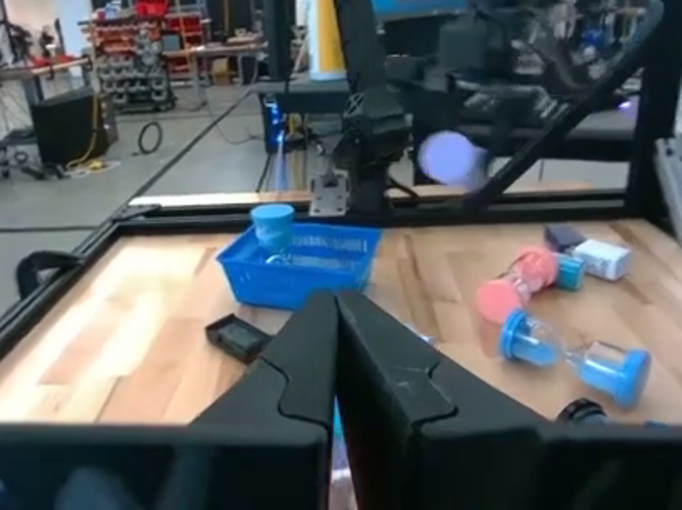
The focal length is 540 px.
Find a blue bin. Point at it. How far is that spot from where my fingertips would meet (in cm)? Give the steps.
Where the fingertips would meet: at (335, 309), depth ≈ 11.0 cm
Blue bin: at (330, 254), depth ≈ 62.4 cm
Forward = object depth − fingertip depth = 62.4 − 11.0 = 51.4 cm
Right of the fingertips ≈ 4.3 cm
Down from the fingertips ≈ 2.6 cm
Straight-line distance = √(forward² + right² + down²) = √(51.4² + 4.3² + 2.6²) = 51.6 cm
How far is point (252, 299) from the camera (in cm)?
56.6
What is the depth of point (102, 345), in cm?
52.6
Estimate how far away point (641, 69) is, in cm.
65.5
